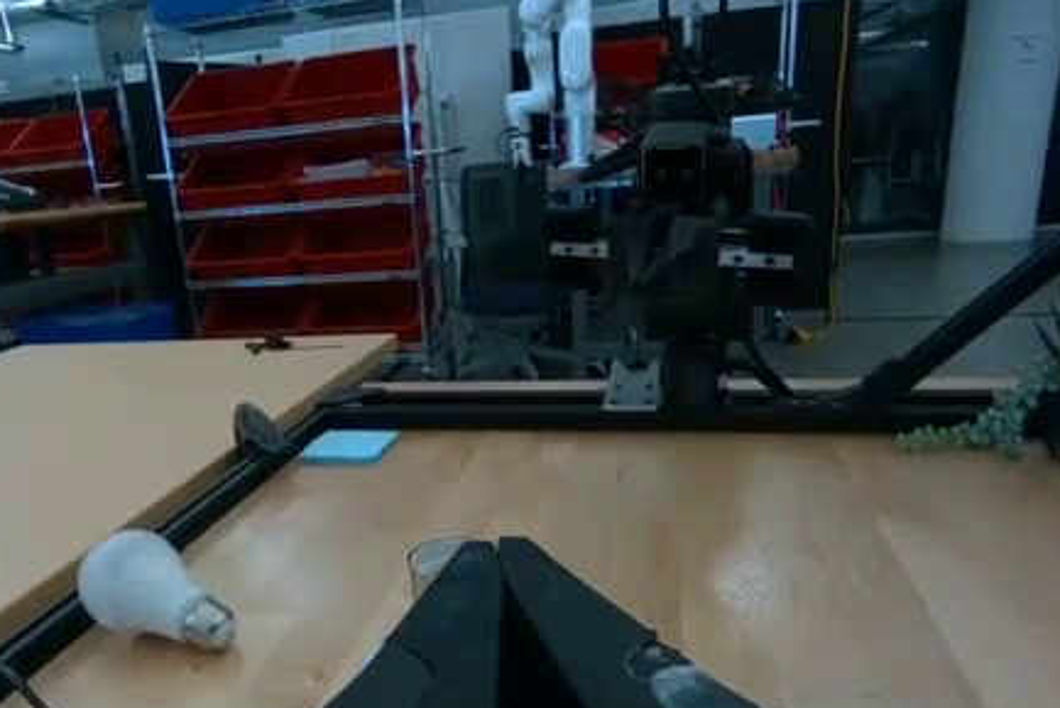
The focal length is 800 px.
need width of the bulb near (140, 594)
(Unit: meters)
0.053 m
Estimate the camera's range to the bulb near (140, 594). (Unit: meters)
0.437 m
